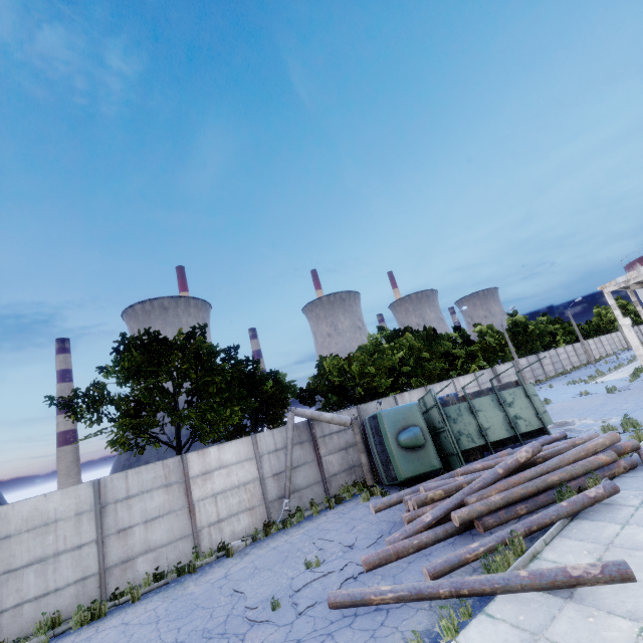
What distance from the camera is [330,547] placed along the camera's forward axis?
976cm

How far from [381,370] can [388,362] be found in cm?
127

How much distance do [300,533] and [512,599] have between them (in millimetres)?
7784

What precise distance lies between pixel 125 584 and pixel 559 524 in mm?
13084

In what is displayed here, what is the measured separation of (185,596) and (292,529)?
13.7 ft

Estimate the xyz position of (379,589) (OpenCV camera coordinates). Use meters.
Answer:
(1.18, 5.46, 6.55)

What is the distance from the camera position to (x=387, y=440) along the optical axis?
43.8 ft

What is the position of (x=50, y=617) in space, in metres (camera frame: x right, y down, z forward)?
(-7.92, 8.66, 9.41)

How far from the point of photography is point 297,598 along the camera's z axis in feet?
24.7

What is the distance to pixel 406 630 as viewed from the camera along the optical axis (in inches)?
223

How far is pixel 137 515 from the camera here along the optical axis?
1152 cm

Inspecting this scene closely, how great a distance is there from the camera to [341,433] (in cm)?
1638

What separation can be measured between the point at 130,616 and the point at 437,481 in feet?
31.4

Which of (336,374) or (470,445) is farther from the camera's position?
(336,374)

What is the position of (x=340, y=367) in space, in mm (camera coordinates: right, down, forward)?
(1248, 3070, 21594)

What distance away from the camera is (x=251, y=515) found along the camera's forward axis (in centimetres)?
1323

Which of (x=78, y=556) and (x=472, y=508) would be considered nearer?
(x=472, y=508)

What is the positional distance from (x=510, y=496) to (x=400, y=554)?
10.9ft

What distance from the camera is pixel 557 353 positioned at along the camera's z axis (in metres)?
49.0

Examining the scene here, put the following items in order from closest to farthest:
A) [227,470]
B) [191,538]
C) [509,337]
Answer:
[191,538], [227,470], [509,337]

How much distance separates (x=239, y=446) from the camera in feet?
46.1

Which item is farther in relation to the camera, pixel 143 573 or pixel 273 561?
pixel 143 573

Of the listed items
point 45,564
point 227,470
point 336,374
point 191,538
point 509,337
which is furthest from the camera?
point 509,337
